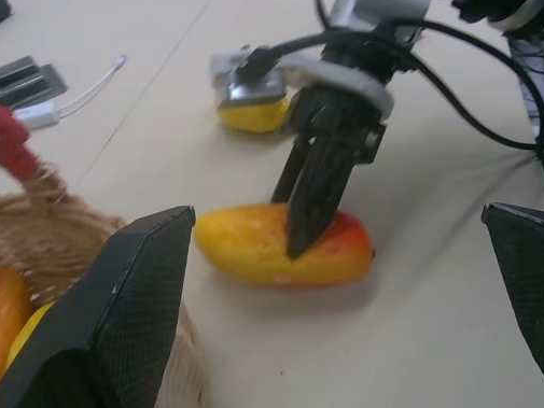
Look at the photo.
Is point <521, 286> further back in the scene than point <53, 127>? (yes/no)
No.
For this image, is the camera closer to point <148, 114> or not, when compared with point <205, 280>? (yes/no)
No.
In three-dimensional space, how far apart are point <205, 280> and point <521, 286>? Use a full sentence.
The direct distance between point <205, 280> and point <521, 286> works out to 247 millimeters.
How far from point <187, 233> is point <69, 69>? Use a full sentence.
Point <69, 69> and point <187, 233> sit about 550 millimeters from each other.
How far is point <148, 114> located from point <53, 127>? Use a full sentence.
Going straight from point <148, 114> to point <53, 127> covers 107 millimeters.
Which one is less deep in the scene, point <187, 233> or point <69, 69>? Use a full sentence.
Out of point <187, 233> and point <69, 69>, closest to the camera is point <187, 233>.
